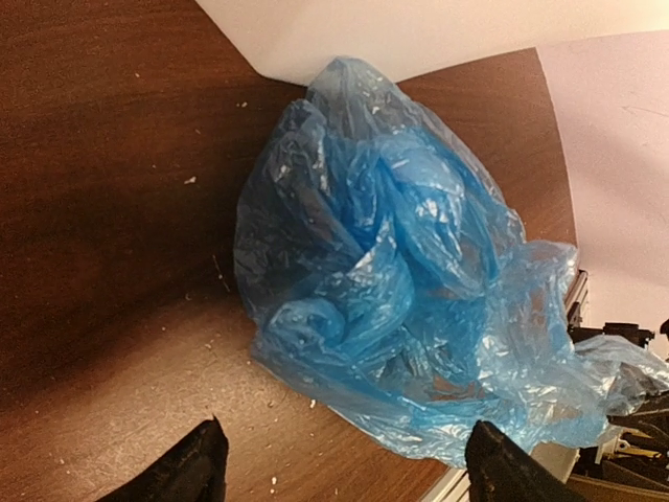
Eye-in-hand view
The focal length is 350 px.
Give me the range from the camera to the trash bag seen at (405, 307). Answer in m. Number only. Answer: 0.118
Please give the horizontal and the vertical move that line up the jaws with the trash bag. Answer in m. Answer: right: 0.020, up: 0.023
